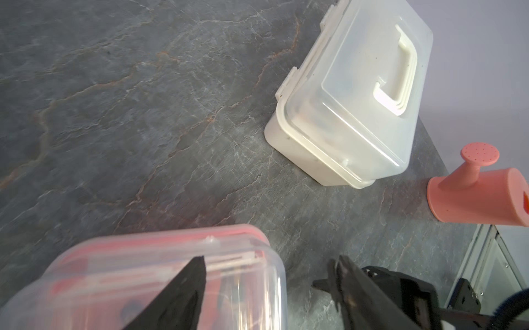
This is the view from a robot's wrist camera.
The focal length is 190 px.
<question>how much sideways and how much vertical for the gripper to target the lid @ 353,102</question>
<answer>Right by 8.4 centimetres, up by 5.6 centimetres</answer>
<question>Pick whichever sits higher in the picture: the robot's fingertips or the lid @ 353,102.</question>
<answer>The lid @ 353,102</answer>
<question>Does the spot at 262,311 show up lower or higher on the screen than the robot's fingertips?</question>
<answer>Lower</answer>
